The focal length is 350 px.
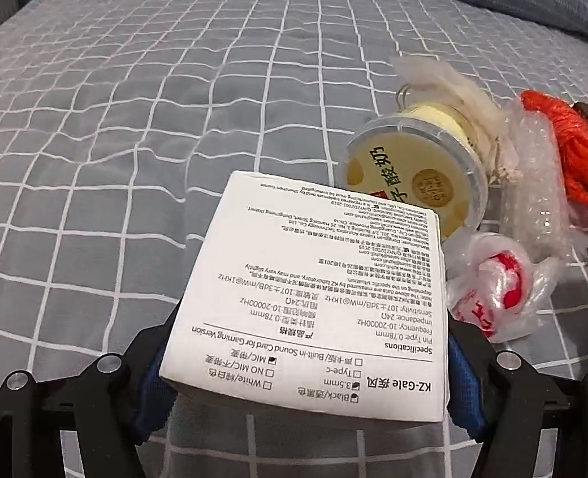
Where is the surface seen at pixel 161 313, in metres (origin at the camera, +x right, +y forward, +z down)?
(-0.069, 0.171, 0.040)

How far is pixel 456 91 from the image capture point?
171mm

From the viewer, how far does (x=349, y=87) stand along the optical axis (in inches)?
11.79

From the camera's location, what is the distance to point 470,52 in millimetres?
401

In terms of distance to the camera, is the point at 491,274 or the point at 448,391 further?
the point at 491,274

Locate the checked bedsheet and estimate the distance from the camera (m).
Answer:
(96, 155), 0.233 m

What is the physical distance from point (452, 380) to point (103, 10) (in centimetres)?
67.1

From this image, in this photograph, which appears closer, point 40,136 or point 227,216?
point 227,216

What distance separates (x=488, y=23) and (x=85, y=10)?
0.787 m

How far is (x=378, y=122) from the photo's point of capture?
0.167 meters

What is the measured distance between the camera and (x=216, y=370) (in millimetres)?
76

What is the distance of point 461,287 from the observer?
5.91 inches

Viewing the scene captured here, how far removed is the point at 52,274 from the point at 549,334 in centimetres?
31.4

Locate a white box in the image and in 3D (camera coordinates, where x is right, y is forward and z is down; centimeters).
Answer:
[311, 291], at (0.4, 9.0, 1.4)

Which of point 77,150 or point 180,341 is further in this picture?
point 77,150

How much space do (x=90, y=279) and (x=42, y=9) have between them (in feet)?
2.331

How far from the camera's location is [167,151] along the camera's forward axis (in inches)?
9.35

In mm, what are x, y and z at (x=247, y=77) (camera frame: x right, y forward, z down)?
(-45, 298, -150)

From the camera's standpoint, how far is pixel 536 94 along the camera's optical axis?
281 mm
